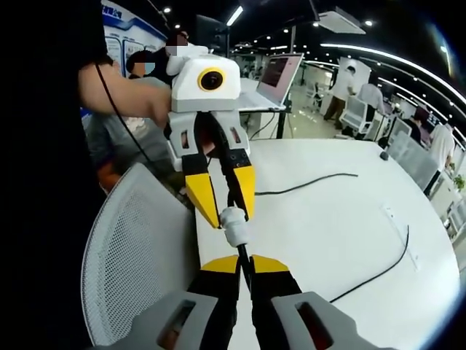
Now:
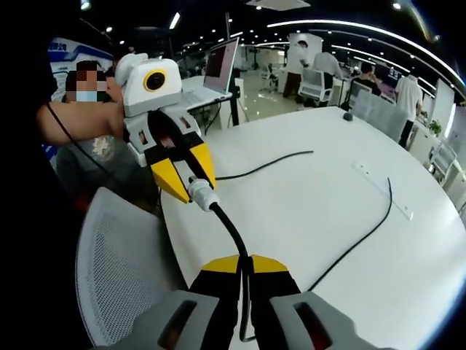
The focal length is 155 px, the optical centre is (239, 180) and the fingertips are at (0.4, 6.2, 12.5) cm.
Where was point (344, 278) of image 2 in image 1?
[348, 309]
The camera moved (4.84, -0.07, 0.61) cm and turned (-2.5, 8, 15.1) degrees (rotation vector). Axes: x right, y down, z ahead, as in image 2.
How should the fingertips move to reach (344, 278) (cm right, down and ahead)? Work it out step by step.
Same point in image 1: (348, 309)
Lens distortion: too large to triangulate
Depth by eye ≈ 19.9 cm
Right of the camera ≈ 20.0 cm
Down from the camera ≈ 18.7 cm
From the fingertips = (right, down, depth) - fingertips = (20.0, 18.7, 19.9) - (0.4, 6.2, 12.5) = (19.6, 12.5, 7.4) cm
Between the fingers? no
